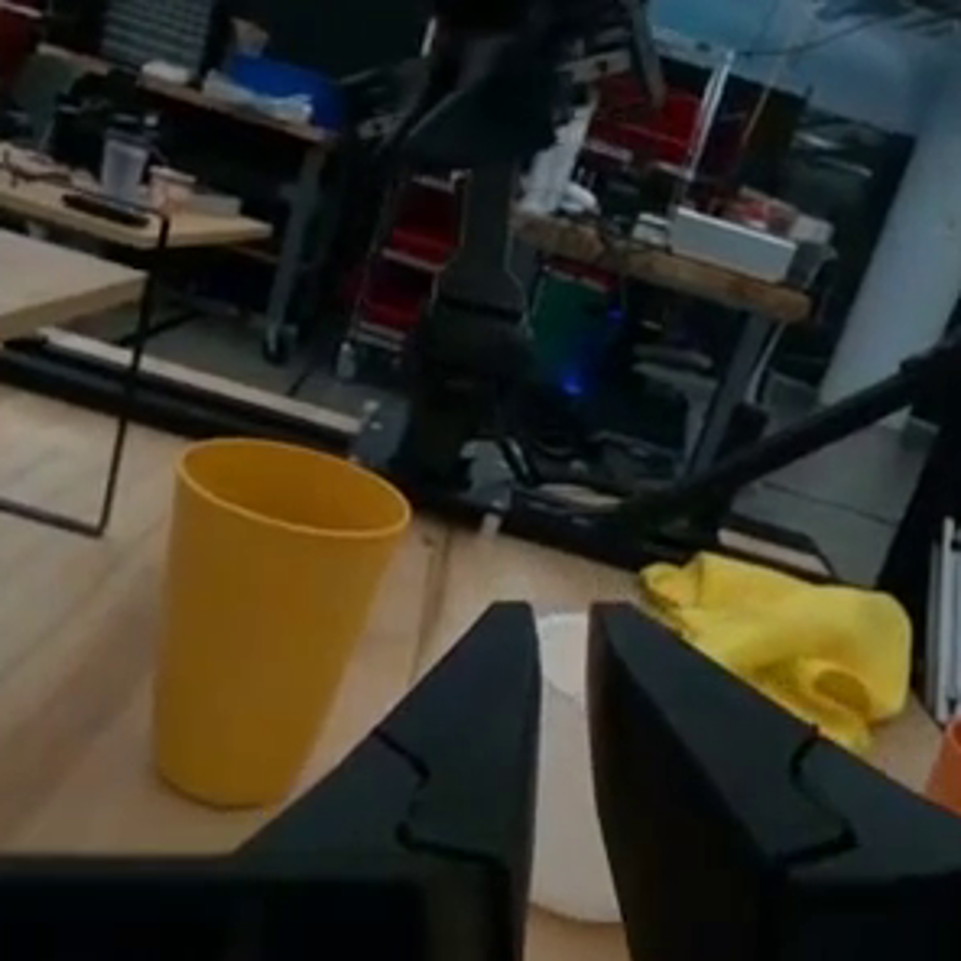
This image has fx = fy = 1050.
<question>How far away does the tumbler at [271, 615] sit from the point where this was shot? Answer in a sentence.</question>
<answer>The tumbler at [271, 615] lies at roughly 0.361 m from the camera.</answer>
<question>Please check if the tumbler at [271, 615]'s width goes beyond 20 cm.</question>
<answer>no</answer>
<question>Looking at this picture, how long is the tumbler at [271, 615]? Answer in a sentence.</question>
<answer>At its longest, the tumbler at [271, 615] measures roughly 0.137 m.</answer>
